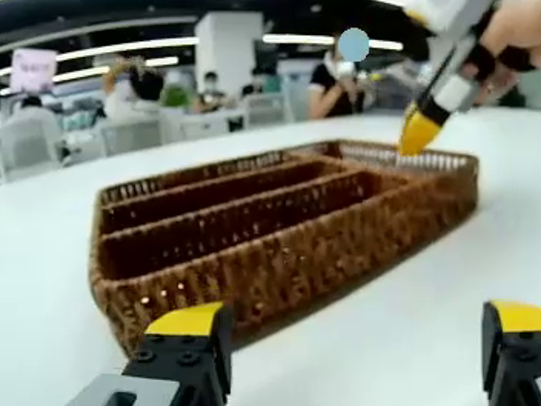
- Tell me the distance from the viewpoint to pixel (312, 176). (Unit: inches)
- Around 15.0 in.
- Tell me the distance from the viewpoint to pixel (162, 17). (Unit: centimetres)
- Maybe 374.7 cm.
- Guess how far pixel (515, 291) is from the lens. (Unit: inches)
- Depth: 6.1 in.
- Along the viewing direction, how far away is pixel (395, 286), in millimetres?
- Close to 195 mm.
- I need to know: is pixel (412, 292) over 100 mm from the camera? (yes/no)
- yes
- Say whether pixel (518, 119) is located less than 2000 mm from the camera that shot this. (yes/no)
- yes
